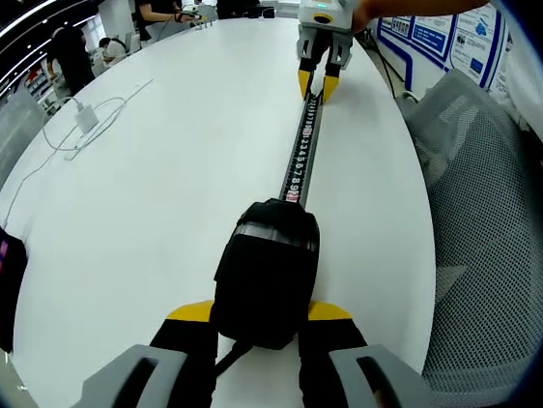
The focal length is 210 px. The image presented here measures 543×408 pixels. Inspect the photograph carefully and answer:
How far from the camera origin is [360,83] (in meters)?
0.36

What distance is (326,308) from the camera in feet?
0.30

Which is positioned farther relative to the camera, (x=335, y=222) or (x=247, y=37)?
(x=247, y=37)

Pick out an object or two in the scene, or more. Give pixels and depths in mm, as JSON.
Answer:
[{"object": "case", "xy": [267, 273], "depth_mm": 79}]

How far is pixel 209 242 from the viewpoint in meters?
0.17

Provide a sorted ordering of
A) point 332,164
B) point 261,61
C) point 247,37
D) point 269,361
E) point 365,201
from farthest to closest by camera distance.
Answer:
point 247,37 > point 261,61 > point 332,164 > point 365,201 > point 269,361

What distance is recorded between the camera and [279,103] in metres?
0.30

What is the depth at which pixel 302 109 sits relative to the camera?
0.29 meters

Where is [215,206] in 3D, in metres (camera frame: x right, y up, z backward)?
(-0.054, -0.002, -0.194)

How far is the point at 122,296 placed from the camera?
0.14 metres

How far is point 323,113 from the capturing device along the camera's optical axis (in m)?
0.28

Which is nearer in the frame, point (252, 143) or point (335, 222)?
point (335, 222)

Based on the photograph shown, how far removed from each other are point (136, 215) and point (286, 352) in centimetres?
19.7

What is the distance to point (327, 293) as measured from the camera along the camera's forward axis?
0.15 m

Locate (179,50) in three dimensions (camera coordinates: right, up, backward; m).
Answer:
(-0.346, 0.592, -0.561)

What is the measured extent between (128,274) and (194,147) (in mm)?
169

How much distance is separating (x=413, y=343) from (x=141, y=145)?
1.344 feet

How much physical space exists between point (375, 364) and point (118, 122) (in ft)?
1.53
